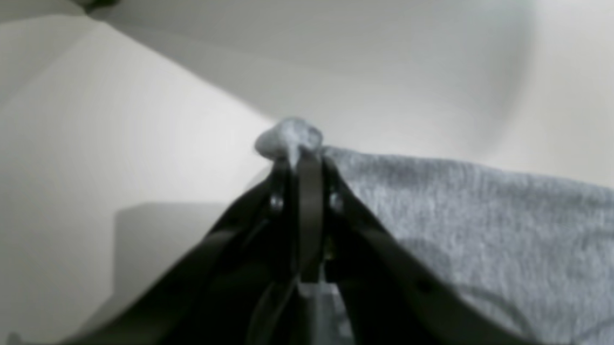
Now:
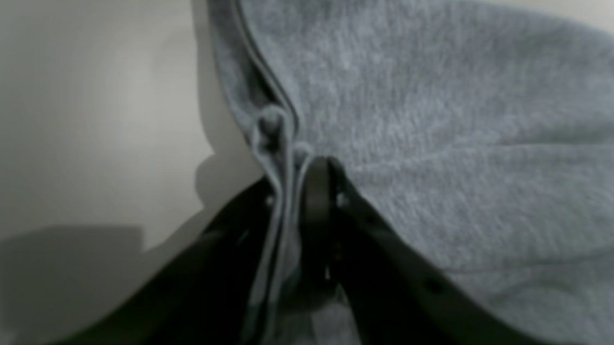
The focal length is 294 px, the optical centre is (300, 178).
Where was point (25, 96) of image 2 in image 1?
out of view
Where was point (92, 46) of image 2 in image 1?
out of view
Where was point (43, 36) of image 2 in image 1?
out of view
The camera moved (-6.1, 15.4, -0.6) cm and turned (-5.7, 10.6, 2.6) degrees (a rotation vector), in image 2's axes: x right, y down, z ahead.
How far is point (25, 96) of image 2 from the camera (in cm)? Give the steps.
In image 1: out of view, so can't triangulate
Depth ≈ 10.5 cm
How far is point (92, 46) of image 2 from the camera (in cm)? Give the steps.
In image 1: out of view, so can't triangulate
Depth ≈ 10.8 cm
